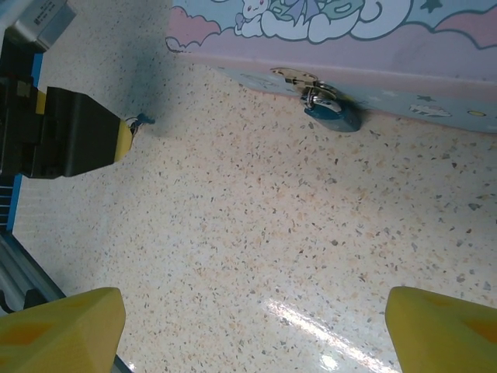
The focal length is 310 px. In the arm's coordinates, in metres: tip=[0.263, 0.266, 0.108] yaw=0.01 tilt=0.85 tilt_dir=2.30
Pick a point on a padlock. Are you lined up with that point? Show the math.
Padlock: at (332, 111)
Where the gripper would land if lowered straight down: (357, 269)
Gap right in the image ≈ 0.004 m
Gap up in the image ≈ 0.082 m
Image right, in the arm's axes = (cos(yaw), sin(yaw)) = (cos(0.01), sin(0.01)) = (1.000, 0.010)
Image up, in the arm's axes = (-sin(yaw), cos(yaw)) = (-0.010, 1.000)
Move = gap right × image right + gap up × image up = 0.004 × (1.000, 0.010) + 0.082 × (-0.010, 1.000) = (0.003, 0.082) m
New position = tip + move = (0.263, 0.266) + (0.003, 0.082) = (0.266, 0.348) m
Length of the move = √(0.003² + 0.082²) = 0.082 m
Lined up (within 0.02 m)? 0.082 ≥ 0.02, so no
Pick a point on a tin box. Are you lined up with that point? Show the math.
Tin box: at (365, 43)
Where the gripper would land if lowered straight down: (357, 269)
Gap right in the image ≈ 0.033 m
Gap up in the image ≈ 0.084 m
Image right, in the arm's axes = (cos(yaw), sin(yaw)) = (cos(0.01), sin(0.01)) = (1.000, 0.010)
Image up, in the arm's axes = (-sin(yaw), cos(yaw)) = (-0.010, 1.000)
Move = gap right × image right + gap up × image up = 0.033 × (1.000, 0.010) + 0.084 × (-0.010, 1.000) = (0.032, 0.084) m
New position = tip + move = (0.263, 0.266) + (0.032, 0.084) = (0.295, 0.350) m
Length of the move = √(0.032² + 0.084²) = 0.090 m
Lined up (within 0.02 m)? 0.090 ≥ 0.02, so no
